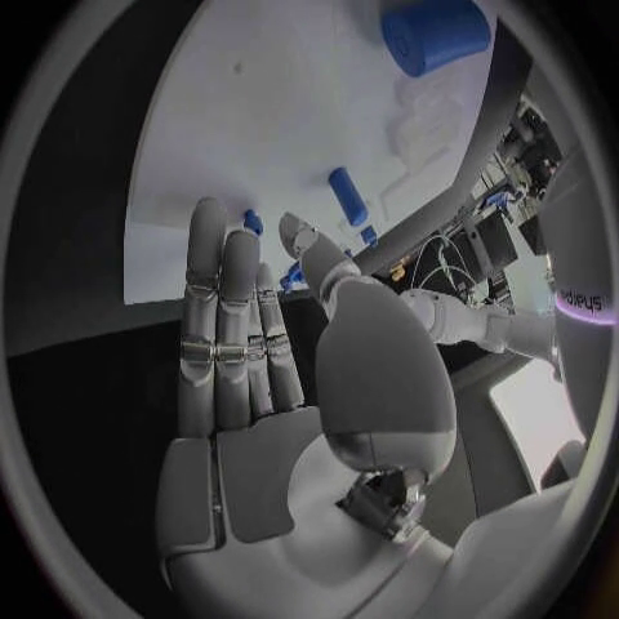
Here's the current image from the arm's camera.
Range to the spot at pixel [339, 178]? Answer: Its depth is about 11.4 cm.
